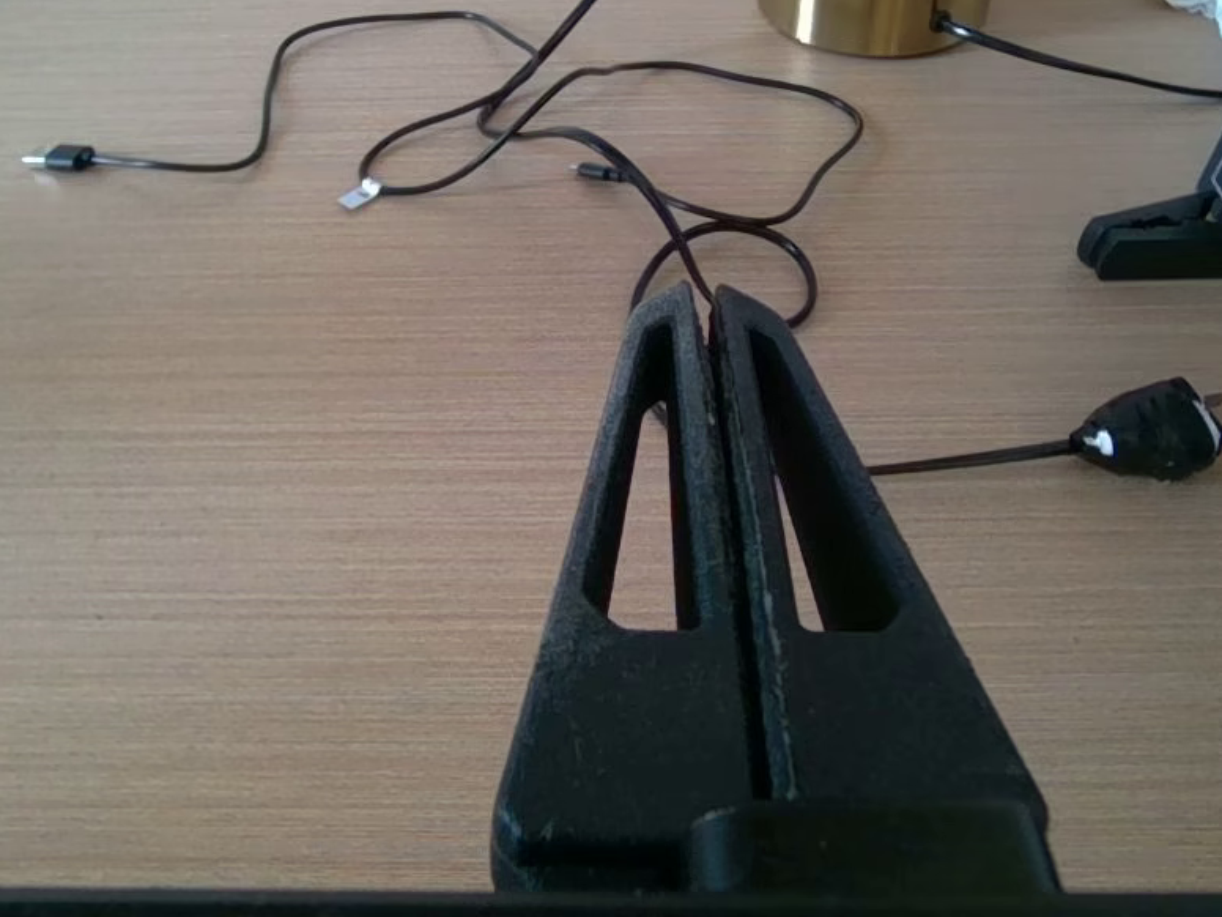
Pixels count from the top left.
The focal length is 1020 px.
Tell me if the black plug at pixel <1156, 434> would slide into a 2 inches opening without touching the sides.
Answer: Yes.
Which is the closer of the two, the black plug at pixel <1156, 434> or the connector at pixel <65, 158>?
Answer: The black plug.
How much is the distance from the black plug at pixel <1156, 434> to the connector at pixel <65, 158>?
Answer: Approximately 18.4 inches.
